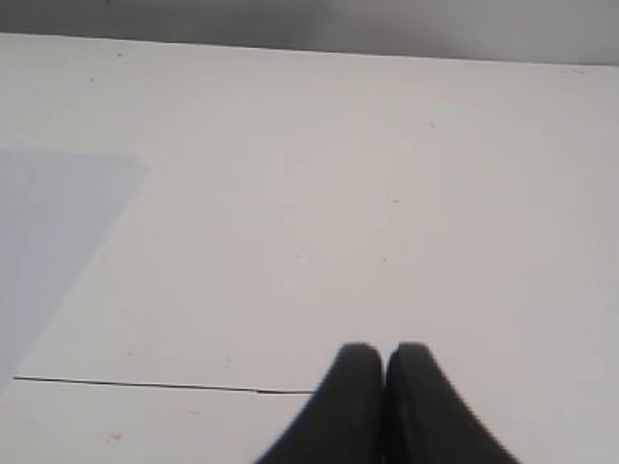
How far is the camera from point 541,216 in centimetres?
46.4

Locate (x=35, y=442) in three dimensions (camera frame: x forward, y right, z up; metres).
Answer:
(0.333, -0.111, -0.086)

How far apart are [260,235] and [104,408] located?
141 mm

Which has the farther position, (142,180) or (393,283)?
(142,180)

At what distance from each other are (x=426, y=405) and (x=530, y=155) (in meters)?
0.455

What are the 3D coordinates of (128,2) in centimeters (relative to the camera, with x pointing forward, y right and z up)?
(73.9, -16.5, 21.1)

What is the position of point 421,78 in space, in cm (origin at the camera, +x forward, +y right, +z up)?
(62.4, 9.0, 12.3)

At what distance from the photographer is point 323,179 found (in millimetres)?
500

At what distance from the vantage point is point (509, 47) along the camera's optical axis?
0.704 m

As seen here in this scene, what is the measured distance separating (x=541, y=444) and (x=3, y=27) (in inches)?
25.91

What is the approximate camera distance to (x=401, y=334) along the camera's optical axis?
1.250 feet

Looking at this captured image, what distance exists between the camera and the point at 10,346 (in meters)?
0.381

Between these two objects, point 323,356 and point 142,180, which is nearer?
point 323,356

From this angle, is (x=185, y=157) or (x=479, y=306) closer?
(x=479, y=306)

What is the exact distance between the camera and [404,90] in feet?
1.993

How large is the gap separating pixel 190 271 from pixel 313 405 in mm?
336

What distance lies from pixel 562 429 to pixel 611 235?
0.157m

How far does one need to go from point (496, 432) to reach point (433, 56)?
46.4cm

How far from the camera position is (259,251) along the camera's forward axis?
43.8cm

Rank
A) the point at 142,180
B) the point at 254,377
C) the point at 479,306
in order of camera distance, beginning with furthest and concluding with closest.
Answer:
the point at 142,180 → the point at 479,306 → the point at 254,377

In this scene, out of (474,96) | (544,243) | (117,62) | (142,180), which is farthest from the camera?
(117,62)

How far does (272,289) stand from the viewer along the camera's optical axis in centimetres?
41.1

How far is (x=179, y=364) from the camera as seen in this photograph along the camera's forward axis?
36.8cm
